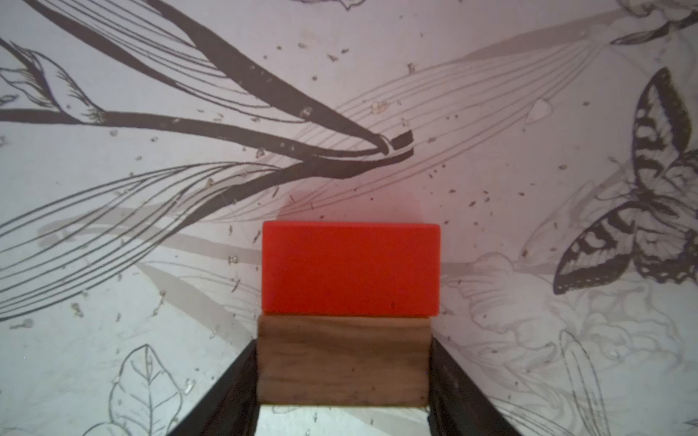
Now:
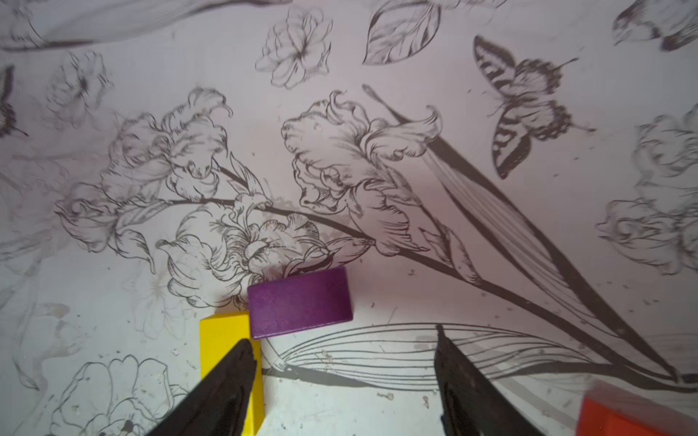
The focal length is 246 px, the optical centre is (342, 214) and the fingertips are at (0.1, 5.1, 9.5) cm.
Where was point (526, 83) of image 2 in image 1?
out of view
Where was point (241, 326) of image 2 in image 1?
out of view
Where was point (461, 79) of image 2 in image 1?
out of view
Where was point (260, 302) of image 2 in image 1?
out of view
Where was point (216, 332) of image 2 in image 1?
out of view
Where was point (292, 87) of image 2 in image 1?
out of view
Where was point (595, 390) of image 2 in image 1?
[288, 204]
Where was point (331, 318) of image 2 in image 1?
out of view
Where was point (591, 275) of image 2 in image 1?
[253, 48]
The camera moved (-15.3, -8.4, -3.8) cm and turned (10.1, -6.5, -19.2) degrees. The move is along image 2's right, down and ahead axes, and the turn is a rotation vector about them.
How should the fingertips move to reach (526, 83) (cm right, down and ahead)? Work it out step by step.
In image 1: out of view, so can't triangulate
Estimated depth: about 16.7 cm
Right of the camera: about 12.6 cm
Down from the camera: about -8.3 cm
Offset = (right, down, depth) - fingertips = (12.6, -8.3, 16.7) - (0.1, 5.1, 9.5) = (12.5, -13.4, 7.2) cm
Between the fingers? no
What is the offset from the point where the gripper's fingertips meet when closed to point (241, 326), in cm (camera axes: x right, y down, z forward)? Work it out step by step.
In image 1: out of view, so can't triangulate
Estimated depth: about 14.2 cm
Right of the camera: about -5.8 cm
Down from the camera: about 6.1 cm
Offset = (right, down, depth) - fingertips = (-5.8, 6.1, 14.2) - (0.1, 5.1, 9.5) = (-5.9, 1.0, 4.7) cm
Between the fingers? no
